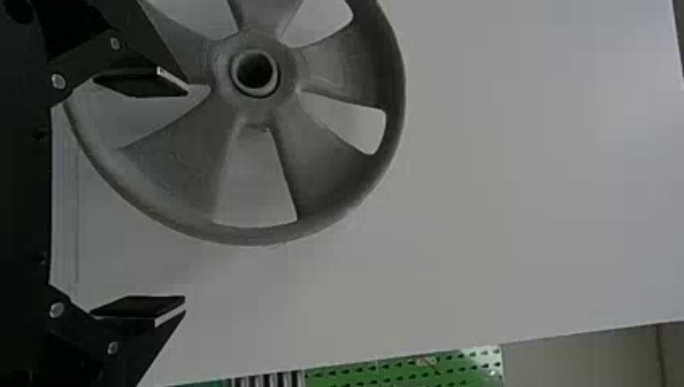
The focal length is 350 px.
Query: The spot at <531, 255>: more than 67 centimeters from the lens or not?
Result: No.
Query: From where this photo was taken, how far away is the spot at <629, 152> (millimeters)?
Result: About 480 millimeters from the camera.
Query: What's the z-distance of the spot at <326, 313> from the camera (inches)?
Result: 15.8 inches from the camera.
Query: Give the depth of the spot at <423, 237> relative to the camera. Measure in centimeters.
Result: That's 42.4 centimeters.
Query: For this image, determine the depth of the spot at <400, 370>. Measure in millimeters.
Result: It's 1255 millimeters away.
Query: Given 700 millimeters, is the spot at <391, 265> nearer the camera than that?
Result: Yes.
